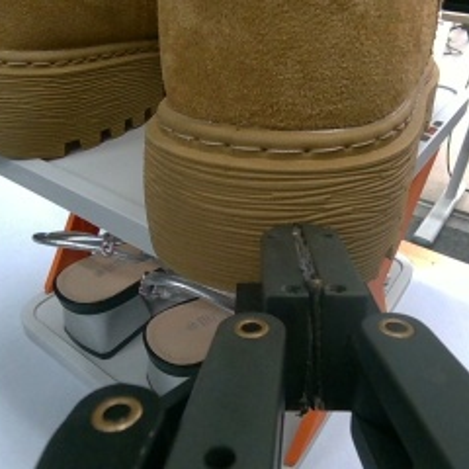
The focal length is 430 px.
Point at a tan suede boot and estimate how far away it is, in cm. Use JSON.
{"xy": [286, 124], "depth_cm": 12.4}
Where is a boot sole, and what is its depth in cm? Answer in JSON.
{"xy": [26, 104], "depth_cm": 18.2}
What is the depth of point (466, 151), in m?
1.588
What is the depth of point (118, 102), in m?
0.215
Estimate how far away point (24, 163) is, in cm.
19.3
